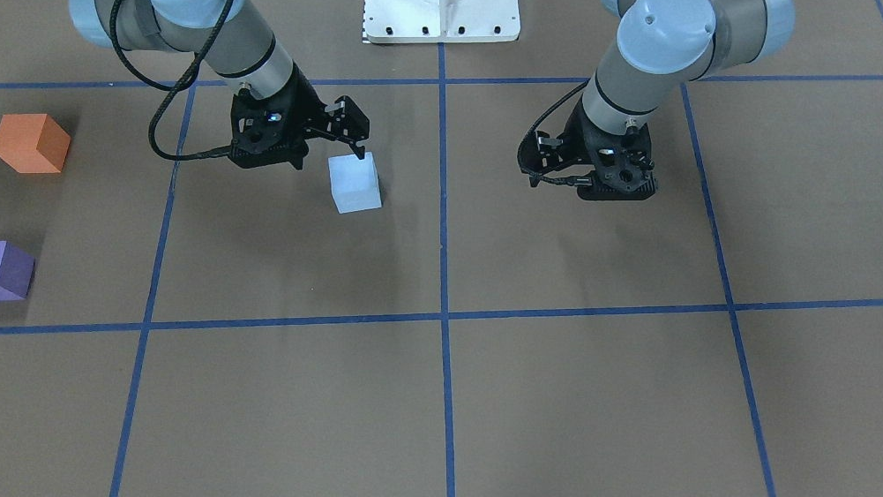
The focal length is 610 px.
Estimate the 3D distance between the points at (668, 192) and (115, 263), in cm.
80.4
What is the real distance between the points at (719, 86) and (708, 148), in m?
0.127
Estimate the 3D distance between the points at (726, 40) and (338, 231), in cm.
56.4
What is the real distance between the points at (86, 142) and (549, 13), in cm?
77.1
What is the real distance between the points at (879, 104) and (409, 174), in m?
0.789
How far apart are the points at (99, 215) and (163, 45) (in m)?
0.384
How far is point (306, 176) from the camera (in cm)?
91.7
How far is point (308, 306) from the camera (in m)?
0.833
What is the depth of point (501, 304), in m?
0.845
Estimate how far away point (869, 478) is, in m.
0.772
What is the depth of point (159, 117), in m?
0.956
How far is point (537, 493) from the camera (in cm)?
74.6
